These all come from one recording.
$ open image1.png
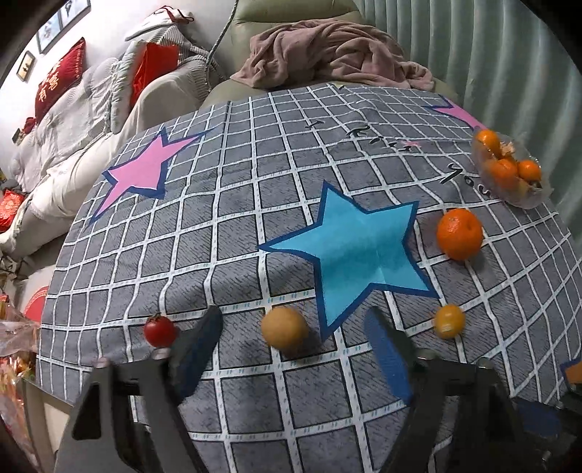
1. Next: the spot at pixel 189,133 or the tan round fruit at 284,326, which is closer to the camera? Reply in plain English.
The closer one is the tan round fruit at 284,326.
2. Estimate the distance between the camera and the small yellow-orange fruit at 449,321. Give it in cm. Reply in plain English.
About 10.7 cm from the camera.
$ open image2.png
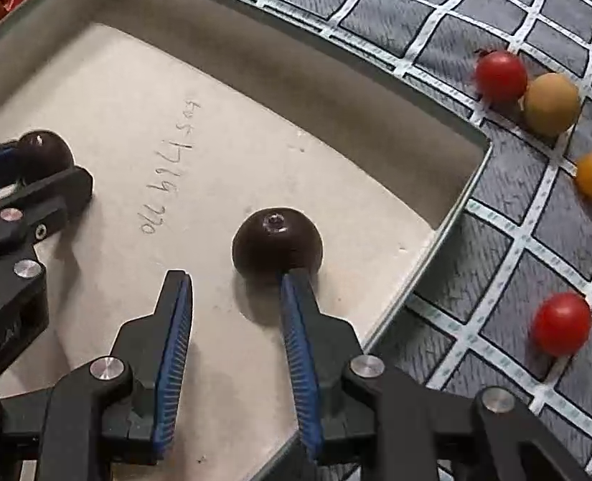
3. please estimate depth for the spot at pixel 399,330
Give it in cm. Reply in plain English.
Approximately 14.5 cm.
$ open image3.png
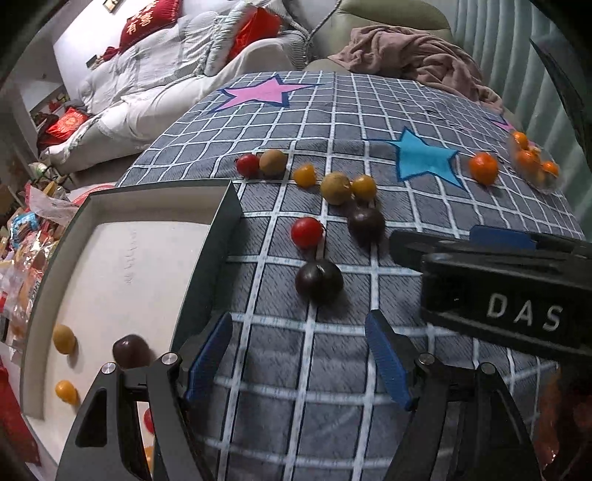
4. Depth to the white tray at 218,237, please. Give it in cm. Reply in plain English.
Its depth is about 14.9 cm.
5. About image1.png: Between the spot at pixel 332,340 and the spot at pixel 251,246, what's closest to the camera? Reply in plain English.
I'd say the spot at pixel 332,340.
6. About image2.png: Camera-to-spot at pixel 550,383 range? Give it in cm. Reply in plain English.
Around 13.4 cm.
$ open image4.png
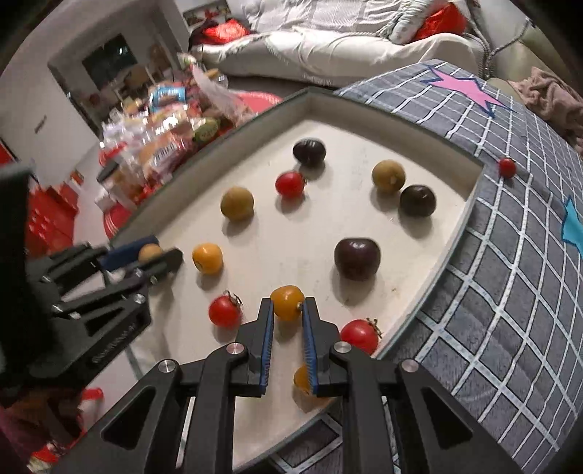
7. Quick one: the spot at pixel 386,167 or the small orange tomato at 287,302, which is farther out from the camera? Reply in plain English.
The spot at pixel 386,167 is more distant.
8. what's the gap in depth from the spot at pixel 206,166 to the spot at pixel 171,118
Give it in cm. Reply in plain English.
By about 28.7 cm.
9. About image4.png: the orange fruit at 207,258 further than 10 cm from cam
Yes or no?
yes
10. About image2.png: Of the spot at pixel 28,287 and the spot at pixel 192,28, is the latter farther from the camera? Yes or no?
yes
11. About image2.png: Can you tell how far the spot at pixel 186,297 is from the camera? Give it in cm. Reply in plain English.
Looks like 10.7 cm.
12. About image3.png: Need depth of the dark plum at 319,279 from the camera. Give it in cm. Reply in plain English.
13.1 cm.
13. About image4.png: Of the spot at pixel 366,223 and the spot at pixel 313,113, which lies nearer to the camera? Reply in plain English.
It looks like the spot at pixel 366,223 is nearer.
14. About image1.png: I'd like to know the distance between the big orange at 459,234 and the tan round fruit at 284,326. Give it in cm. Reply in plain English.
It comes to 13.2 cm.
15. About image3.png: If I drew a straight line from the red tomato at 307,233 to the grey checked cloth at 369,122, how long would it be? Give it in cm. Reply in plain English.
I get 22.3 cm.
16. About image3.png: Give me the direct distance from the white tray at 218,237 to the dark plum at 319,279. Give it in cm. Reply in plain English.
About 7.3 cm.
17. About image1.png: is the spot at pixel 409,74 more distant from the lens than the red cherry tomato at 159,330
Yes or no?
yes
